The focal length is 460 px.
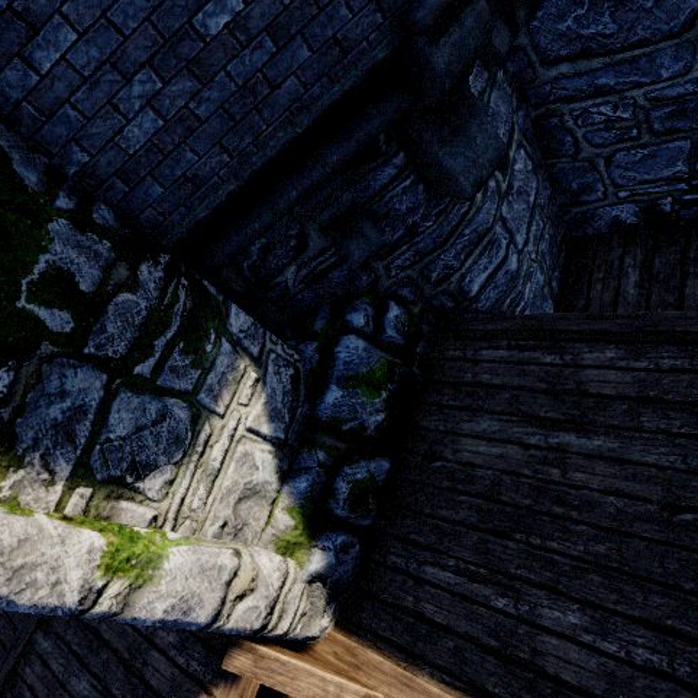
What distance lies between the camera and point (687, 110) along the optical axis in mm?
4629

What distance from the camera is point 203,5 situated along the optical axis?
217 centimetres

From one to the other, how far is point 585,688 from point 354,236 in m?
3.24

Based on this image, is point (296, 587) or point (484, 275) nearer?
point (296, 587)

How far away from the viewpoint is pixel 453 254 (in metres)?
4.32

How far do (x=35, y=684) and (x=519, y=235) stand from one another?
6.50 meters

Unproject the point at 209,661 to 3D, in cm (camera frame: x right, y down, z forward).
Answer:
(-103, 229, 340)

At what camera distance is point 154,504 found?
8.91 feet

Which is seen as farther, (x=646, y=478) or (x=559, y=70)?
(x=559, y=70)

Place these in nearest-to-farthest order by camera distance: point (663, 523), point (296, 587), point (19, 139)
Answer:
point (19, 139) < point (663, 523) < point (296, 587)

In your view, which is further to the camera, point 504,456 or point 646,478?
point 504,456

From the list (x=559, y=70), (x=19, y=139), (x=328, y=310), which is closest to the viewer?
(x=19, y=139)

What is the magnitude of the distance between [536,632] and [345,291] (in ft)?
9.39

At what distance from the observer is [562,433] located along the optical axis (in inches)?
133

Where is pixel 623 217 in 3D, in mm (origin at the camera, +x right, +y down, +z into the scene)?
(3539, -1696, 6031)

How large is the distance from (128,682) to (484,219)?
4.99m

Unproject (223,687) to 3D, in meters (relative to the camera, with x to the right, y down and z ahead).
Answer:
(-0.87, 2.33, 3.20)

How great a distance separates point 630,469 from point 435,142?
2.55 meters

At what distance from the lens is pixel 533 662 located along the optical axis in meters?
2.82

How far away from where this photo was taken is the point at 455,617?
3.16 m

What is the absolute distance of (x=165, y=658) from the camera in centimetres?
363

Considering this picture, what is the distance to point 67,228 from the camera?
2340 millimetres

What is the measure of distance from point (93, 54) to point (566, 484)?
3.71 metres
